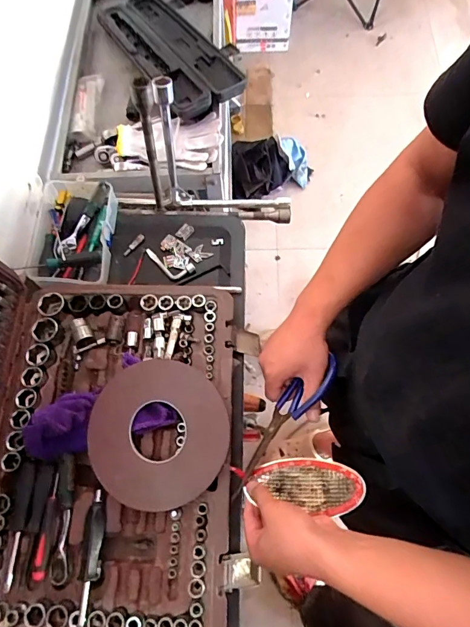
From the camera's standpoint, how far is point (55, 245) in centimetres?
67.3

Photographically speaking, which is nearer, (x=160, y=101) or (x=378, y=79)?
(x=160, y=101)

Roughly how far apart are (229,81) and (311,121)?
100.6 cm

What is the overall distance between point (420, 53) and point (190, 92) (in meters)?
1.513

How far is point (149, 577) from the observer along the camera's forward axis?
0.488m

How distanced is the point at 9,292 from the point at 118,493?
0.338 m

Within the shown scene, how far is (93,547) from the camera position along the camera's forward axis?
19.02 inches

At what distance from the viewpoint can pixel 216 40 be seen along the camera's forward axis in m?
0.988

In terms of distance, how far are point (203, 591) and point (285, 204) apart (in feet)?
2.049

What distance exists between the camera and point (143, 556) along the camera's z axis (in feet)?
1.690

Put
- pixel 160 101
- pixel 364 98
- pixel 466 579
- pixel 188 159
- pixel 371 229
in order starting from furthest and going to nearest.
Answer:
pixel 364 98, pixel 188 159, pixel 160 101, pixel 371 229, pixel 466 579

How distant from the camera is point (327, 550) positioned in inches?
15.31

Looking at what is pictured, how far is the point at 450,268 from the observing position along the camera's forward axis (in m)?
0.321

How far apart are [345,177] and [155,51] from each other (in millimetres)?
1043

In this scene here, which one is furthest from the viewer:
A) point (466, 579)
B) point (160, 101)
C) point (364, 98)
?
point (364, 98)

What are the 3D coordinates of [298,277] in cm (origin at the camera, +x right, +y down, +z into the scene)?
(23.3, -13.1, 147.8)

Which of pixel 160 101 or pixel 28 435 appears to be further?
pixel 160 101

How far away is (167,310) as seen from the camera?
61.0cm

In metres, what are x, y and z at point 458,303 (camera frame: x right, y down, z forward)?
(0.171, -0.008, 0.310)

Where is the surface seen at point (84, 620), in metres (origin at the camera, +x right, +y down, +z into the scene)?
(-0.175, 0.356, 0.456)

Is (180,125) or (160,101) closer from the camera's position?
(160,101)

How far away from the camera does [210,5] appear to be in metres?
0.989

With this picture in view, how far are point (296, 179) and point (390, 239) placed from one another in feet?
4.054
